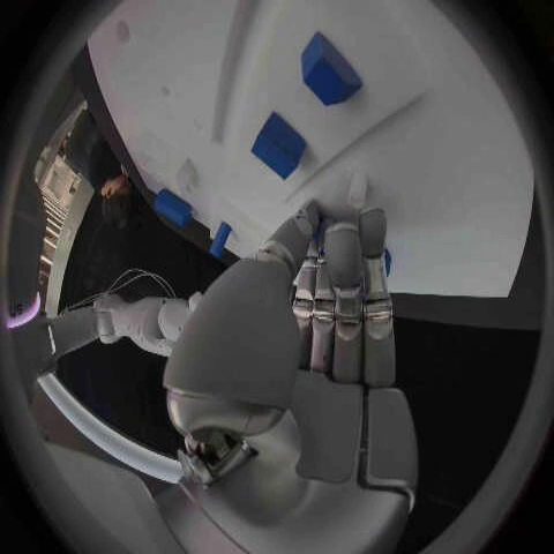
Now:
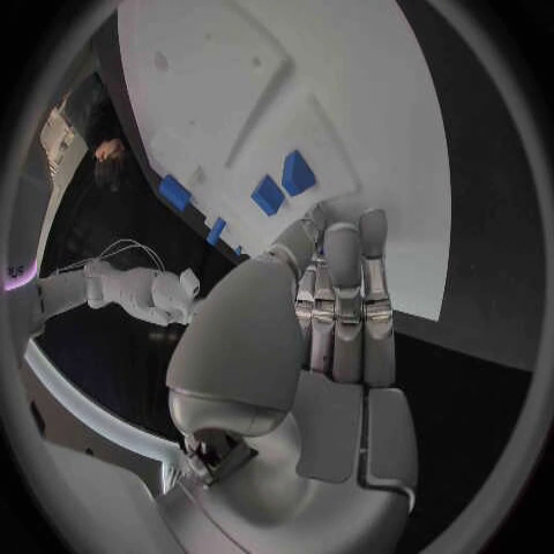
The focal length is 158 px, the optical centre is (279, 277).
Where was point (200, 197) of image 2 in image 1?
[201, 207]
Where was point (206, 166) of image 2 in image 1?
[195, 156]
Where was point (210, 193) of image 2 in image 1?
[208, 195]
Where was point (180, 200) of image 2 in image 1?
[179, 213]
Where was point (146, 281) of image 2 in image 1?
[154, 310]
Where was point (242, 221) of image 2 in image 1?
[251, 221]
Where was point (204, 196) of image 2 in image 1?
[204, 203]
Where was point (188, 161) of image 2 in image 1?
[176, 157]
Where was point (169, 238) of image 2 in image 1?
[181, 263]
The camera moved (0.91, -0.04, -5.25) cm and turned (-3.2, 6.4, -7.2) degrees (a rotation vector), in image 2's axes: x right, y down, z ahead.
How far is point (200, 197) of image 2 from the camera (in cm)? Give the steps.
Same point in image 1: (201, 207)
Lens distortion: too large to triangulate
Estimated depth ≈ 24.7 cm
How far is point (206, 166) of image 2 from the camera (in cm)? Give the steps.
Same point in image 1: (195, 156)
Lens distortion: too large to triangulate
Estimated depth ≈ 15.1 cm
